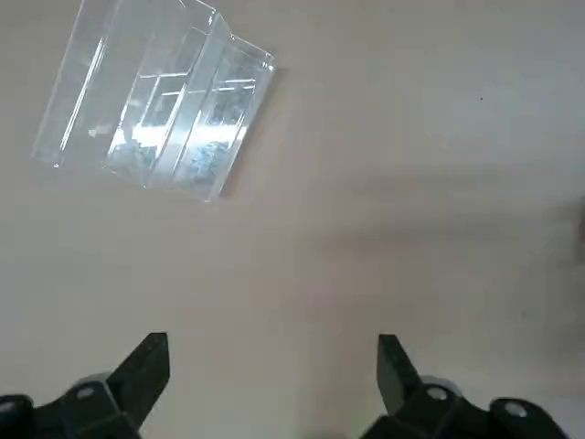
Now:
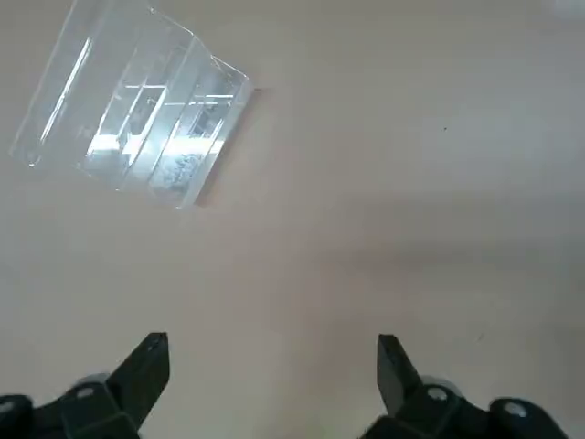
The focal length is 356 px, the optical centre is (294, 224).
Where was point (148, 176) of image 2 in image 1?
[173, 169]
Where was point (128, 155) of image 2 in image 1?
[154, 149]
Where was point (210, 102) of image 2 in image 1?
[233, 88]
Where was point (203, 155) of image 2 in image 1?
[229, 144]
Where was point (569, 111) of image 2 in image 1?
out of view
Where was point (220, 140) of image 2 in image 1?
[245, 126]
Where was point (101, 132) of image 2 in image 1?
[123, 126]
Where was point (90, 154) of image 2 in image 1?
[112, 150]
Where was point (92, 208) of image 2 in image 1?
[117, 207]
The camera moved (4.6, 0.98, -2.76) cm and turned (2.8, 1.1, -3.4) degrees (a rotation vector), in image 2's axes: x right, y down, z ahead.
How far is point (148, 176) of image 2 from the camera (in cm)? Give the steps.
Match in image 1: (173, 169)
Lens distortion: small
Without the rotation = (173, 169) rotated by (-2.8, -1.1, 3.4) degrees = (169, 179)
Disparity in x = 169 − 148 = 21 px
Pixels from centre = 169 − 294 = -125 px
Depth = (focal length × move right − pixels from centre × move ahead) ÷ disparity = (356 × 4.6 − (-125) × (-2.76)) ÷ 21 = (1637.6 − 345) ÷ 21 = 1292.6 ÷ 21 = 61.6 cm
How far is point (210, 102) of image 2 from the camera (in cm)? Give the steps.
Match in image 1: (233, 88)
Lens distortion: small
Without the rotation = (233, 88) rotated by (-2.8, -1.1, 3.4) degrees = (235, 104)
Disparity in x = 235 − 210 = 25 px
Pixels from centre = 235 − 294 = -59 px
Depth = (focal length × move right − pixels from centre × move ahead) ÷ disparity = (356 × 4.6 − (-59) × (-2.76)) ÷ 25 = (1637.6 − 162.84) ÷ 25 = 1474.76 ÷ 25 = 59.0 cm
